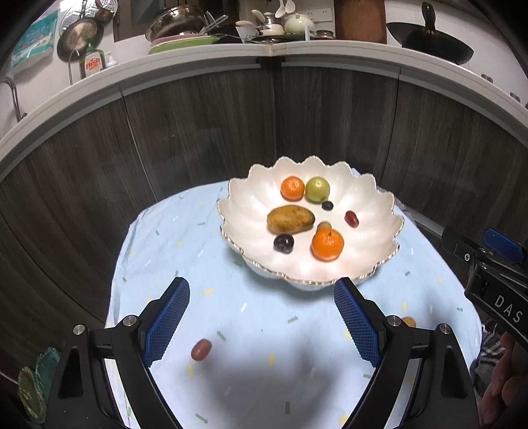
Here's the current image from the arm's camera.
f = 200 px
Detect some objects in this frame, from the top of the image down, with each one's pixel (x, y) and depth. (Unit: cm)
1. orange tangerine: [292, 188]; 37.0 cm
2. green round fruit: [317, 189]; 35.8 cm
3. white scalloped bowl: [364, 215]; 33.3 cm
4. red grape: [350, 217]; 32.7 cm
5. brown potato: [289, 219]; 30.8 cm
6. dark purple plum: [283, 243]; 29.0 cm
7. orange tangerine: [327, 244]; 26.9 cm
8. brown potato: [202, 348]; 19.7 cm

